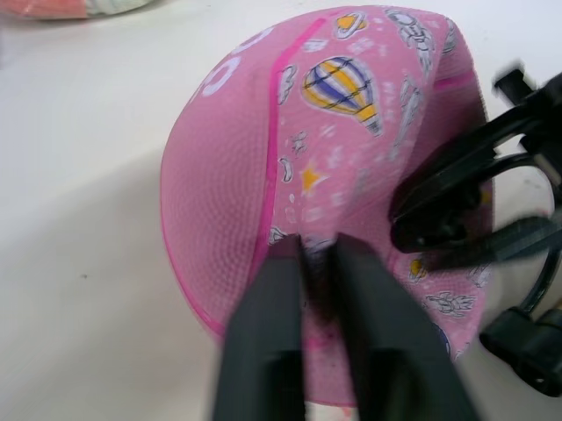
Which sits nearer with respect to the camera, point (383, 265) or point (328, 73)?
point (383, 265)

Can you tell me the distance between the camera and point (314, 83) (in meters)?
0.101

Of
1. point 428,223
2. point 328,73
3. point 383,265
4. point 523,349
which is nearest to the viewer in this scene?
point 383,265

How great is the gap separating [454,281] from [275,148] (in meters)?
0.108

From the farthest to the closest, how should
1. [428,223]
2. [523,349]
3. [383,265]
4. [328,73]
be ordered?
[523,349]
[428,223]
[328,73]
[383,265]

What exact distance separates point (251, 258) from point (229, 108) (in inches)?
1.99

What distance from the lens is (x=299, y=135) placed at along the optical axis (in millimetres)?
101

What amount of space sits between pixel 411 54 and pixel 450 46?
0.113 feet

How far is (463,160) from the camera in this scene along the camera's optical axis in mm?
141

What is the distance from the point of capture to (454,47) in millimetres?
132

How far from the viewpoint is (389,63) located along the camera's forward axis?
10.3 centimetres

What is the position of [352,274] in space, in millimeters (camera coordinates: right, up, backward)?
(15, -14, -73)

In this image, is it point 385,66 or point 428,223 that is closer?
point 385,66

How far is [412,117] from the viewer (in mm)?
108

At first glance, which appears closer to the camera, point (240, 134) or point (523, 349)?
point (240, 134)

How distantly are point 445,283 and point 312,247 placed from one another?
0.314ft

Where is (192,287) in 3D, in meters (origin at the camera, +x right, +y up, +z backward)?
(-0.031, -0.028, -0.122)

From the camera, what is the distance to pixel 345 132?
0.094 m

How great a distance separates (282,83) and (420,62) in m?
0.045

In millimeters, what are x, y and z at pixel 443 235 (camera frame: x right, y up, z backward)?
(67, -11, -142)

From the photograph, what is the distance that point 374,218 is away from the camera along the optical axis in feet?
0.469

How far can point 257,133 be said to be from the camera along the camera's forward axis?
109mm

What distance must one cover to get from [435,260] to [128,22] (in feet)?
1.376
